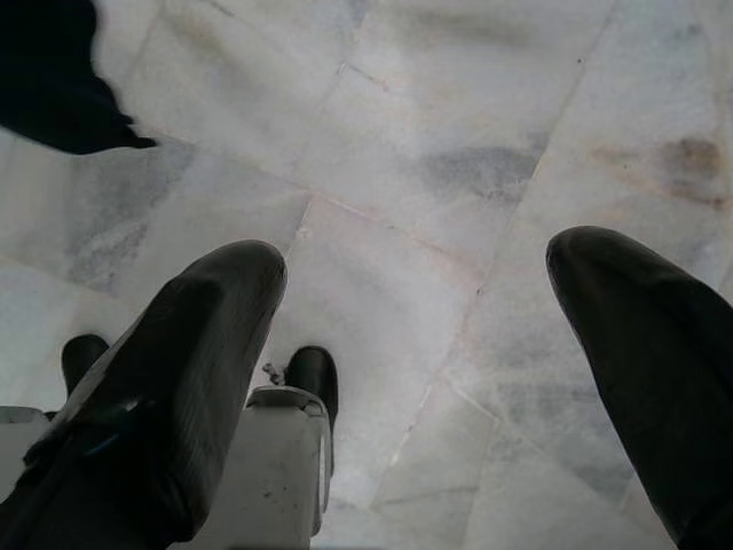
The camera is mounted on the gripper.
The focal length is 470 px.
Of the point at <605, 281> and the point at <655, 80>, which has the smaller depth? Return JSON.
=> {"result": "point at <605, 281>"}
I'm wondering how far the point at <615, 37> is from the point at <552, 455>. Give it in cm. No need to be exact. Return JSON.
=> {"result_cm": 62}
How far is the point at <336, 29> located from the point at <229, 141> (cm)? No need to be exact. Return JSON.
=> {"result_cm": 23}
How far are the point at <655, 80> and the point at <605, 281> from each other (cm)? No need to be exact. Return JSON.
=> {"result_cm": 77}
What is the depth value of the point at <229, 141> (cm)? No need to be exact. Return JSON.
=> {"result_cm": 66}
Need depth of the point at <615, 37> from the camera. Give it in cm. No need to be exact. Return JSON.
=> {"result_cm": 68}
